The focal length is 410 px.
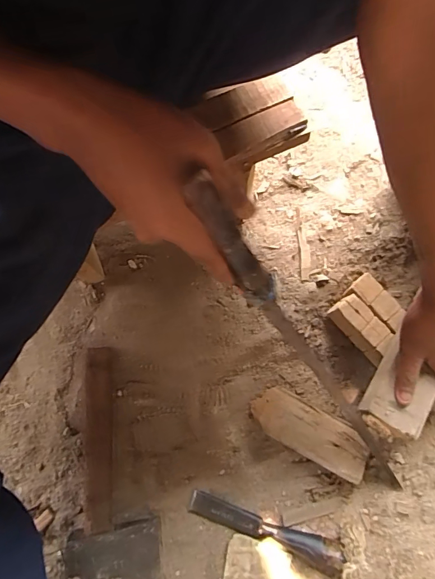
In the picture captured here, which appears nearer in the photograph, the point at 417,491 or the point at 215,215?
the point at 215,215

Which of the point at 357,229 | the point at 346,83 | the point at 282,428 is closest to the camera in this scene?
the point at 282,428

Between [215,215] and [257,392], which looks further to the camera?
[257,392]

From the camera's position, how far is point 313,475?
49.8 centimetres

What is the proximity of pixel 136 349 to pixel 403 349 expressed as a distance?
302 millimetres

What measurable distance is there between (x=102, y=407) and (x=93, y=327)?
10.0 cm

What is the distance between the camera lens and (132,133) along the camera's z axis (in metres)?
0.218

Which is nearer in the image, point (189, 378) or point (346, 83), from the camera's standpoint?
point (189, 378)

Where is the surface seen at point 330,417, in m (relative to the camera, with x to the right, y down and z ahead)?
(0.137, 0.155, 0.503)

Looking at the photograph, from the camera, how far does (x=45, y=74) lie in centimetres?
21.3

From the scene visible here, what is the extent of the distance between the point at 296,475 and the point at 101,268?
353mm

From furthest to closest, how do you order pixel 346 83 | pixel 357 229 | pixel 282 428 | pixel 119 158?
pixel 346 83 → pixel 357 229 → pixel 282 428 → pixel 119 158

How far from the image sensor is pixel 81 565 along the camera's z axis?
1.493ft

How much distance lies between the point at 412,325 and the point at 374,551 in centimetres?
28.1

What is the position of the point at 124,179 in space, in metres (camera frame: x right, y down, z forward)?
(-0.052, -0.062, 0.225)

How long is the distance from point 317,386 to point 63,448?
325 mm

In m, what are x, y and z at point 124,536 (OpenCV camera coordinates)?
(-0.106, 0.281, 0.468)

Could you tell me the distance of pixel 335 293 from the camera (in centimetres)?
53.0

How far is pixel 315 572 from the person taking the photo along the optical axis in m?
0.476

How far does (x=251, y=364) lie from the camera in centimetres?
51.8

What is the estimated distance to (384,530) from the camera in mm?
489

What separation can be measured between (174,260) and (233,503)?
30.5 centimetres

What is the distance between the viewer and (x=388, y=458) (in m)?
0.496
